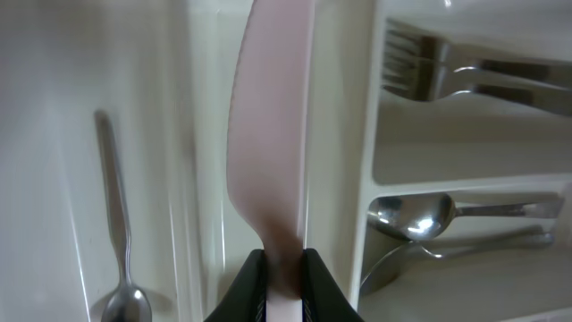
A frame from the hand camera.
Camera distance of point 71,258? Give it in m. 0.165 metres
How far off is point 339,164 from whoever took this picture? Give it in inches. 6.2 inches
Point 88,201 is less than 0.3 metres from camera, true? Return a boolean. true
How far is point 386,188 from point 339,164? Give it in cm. 2.8 centimetres
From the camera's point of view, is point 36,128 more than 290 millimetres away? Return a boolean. false
